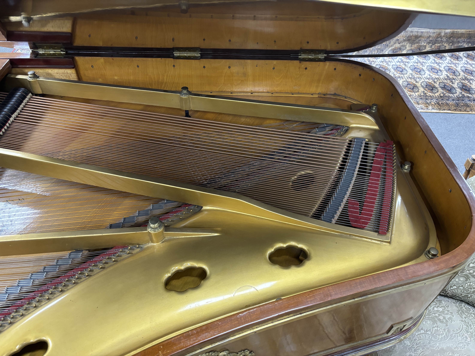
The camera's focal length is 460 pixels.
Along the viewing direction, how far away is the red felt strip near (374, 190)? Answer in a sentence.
Measured from the camera, the red felt strip near (374, 190) is 126.5 centimetres away.
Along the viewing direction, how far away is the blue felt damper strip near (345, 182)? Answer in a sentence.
Measured from the camera, the blue felt damper strip near (345, 182) is 129.3 centimetres away.
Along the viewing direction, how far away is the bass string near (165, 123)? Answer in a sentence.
Measured from the camera, the bass string near (165, 123) is 144.4 centimetres away.
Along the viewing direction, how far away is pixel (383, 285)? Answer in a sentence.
Measured from the camera, pixel (383, 285) is 100.8 centimetres away.
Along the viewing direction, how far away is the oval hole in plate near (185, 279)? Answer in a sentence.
Measured from the camera, the oval hole in plate near (185, 279) is 115.4 centimetres away.
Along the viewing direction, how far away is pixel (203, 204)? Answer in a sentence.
Measured from the camera, pixel (203, 204) is 121.3 centimetres away.
